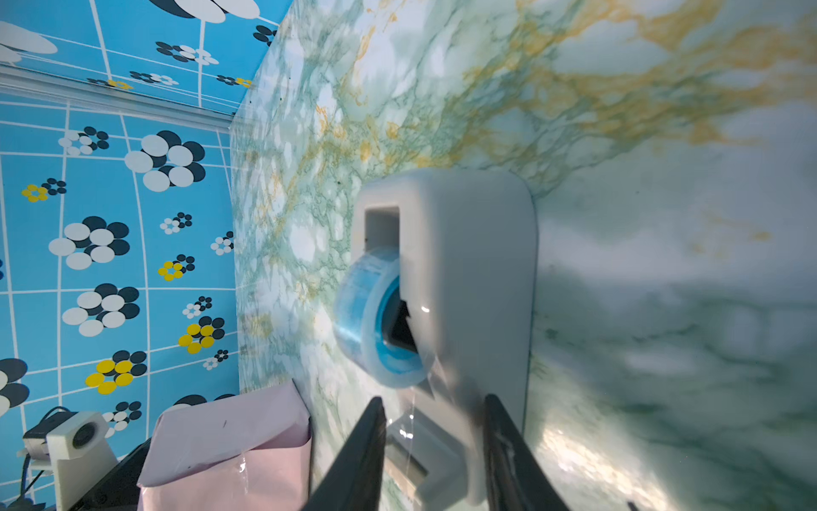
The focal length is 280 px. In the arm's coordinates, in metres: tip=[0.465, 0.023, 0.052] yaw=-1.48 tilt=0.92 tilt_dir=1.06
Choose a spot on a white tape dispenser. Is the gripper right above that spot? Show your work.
White tape dispenser: at (478, 265)
Where the gripper would land: (440, 405)
Error right in the picture: about 0.015 m
Error up in the picture: about 0.045 m
Picture right, in the arm's axes = (cos(yaw), sin(yaw)) = (cos(-1.48), sin(-1.48)) = (0.091, -0.996)
Picture up, in the arm's axes = (-sin(yaw), cos(yaw)) = (0.996, 0.091)
Move = error right * picture right + error up * picture up = 0.015 * (0.091, -0.996) + 0.045 * (0.996, 0.091) = (0.046, -0.011) m
New position = tip + move = (0.465, 0.023) + (0.046, -0.011) = (0.511, 0.012) m
Length of the move = sqrt(0.046^2 + (-0.011)^2) = 0.047 m
Lined up (within 0.02 m)? 0.047 >= 0.02, so no
